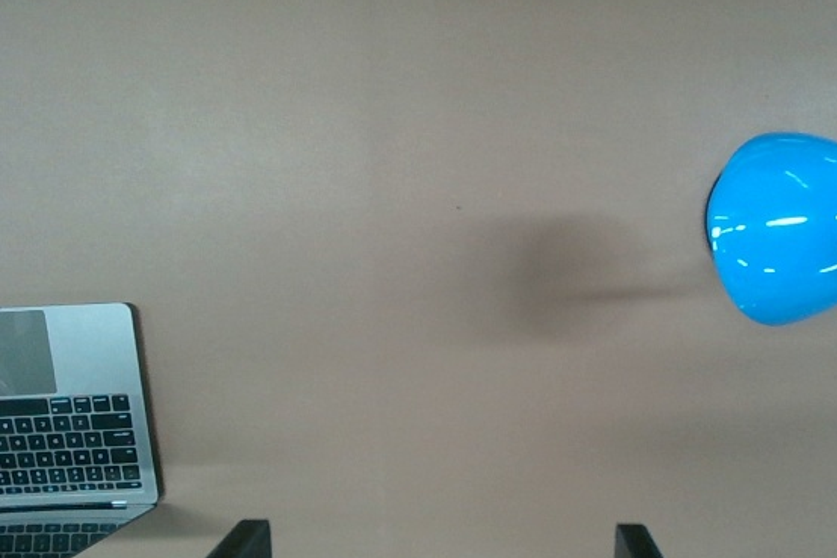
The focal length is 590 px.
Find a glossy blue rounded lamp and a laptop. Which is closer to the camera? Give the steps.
Glossy blue rounded lamp: pixel (804, 218), depth ≈ 32.1 cm
Laptop: pixel (79, 455), depth ≈ 59.3 cm
Compare the depths: 32.1 < 59.3
Answer: glossy blue rounded lamp
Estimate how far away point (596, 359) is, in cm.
58.8
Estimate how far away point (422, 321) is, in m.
0.58
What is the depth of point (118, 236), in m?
0.57
